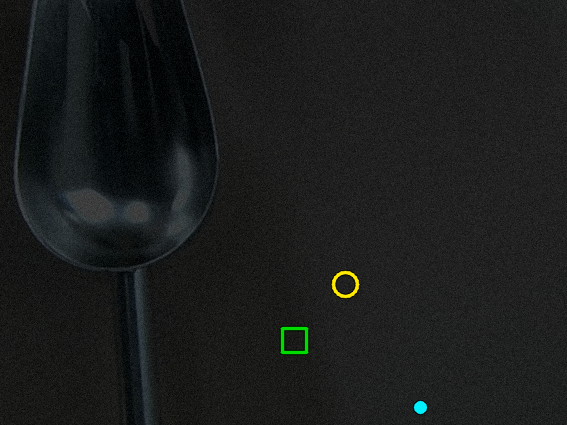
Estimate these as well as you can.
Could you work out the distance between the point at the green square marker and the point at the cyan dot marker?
7.7 centimeters
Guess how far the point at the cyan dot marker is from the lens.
33.9 centimeters
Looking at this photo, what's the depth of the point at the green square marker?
34.3 centimeters
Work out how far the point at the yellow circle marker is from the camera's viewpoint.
33.3 centimeters
